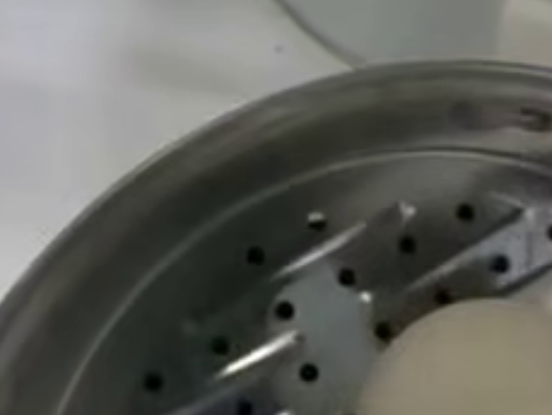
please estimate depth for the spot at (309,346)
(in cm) About 27.7 cm.
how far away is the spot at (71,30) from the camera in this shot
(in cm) About 46.9 cm.
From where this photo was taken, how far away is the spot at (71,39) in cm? About 46.8 cm.
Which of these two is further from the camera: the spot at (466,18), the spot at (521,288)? The spot at (466,18).
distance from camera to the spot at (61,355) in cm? About 24.9 cm.
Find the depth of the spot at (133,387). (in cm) About 27.6 cm.
